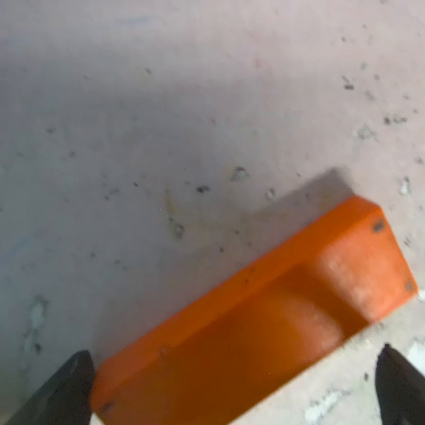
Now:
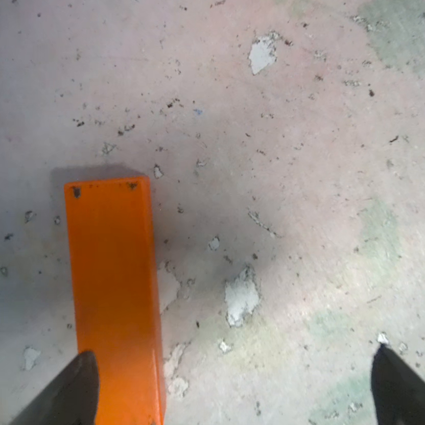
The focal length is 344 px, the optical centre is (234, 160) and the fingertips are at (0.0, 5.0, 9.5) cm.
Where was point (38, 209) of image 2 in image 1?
[252, 170]
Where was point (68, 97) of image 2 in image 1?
[349, 46]
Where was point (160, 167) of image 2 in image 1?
[410, 182]
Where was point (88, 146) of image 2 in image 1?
[344, 120]
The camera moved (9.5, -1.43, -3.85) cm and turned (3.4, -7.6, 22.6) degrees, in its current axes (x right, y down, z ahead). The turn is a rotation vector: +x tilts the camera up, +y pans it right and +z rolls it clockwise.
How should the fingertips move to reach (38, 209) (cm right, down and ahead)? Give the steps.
In image 1: (252, 170)
Lens distortion: small
With the camera's turn undone = (252, 170) rotated by (-3.4, 7.6, -22.6) degrees = (304, 173)
Parallax in x = 304 - 38 = 266 px
Pixels from centre = 304 - 234 = 70 px
Depth = (focal length * move right - pixels from centre * move ahead) / parallax = (344 * 9.5 - 70 * (-3.85)) / 266 = (3268 - (-269.5)) / 266 = 3537.5 / 266 = 13.3 cm
Right of the camera = (x - centre x) * depth / focal length = (38 - 234) * 13.3 / 344 = -7.6 cm
Down from the camera = (y - centre y) * depth / focal length = (209 - 160) * 13.3 / 344 = 1.9 cm
Offset = (right, down, depth) - fingertips = (-7.6, 1.9, 13.3) - (0.0, 5.0, 9.5) = (-7.6, -3.1, 3.8) cm
Between the fingers? no
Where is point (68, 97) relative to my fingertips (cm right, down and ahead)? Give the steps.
In image 1: (349, 46)
Lens distortion: small
With the camera's turn undone = (349, 46) rotated by (-3.4, 7.6, -22.6) degrees = (347, 18)
Parallax in x = 347 - 68 = 279 px
Pixels from centre = 347 - 234 = 113 px
Depth = (focal length * move right - pixels from centre * move ahead) / parallax = (344 * 9.5 - 113 * (-3.85)) / 279 = (3268 - (-435.05)) / 279 = 3703.05 / 279 = 13.3 cm
Right of the camera = (x - centre x) * depth / focal length = (68 - 234) * 13.3 / 344 = -6.4 cm
Down from the camera = (y - centre y) * depth / focal length = (97 - 160) * 13.3 / 344 = -2.4 cm
Offset = (right, down, depth) - fingertips = (-6.4, -2.4, 13.3) - (0.0, 5.0, 9.5) = (-6.4, -7.4, 3.8) cm
Between the fingers? no
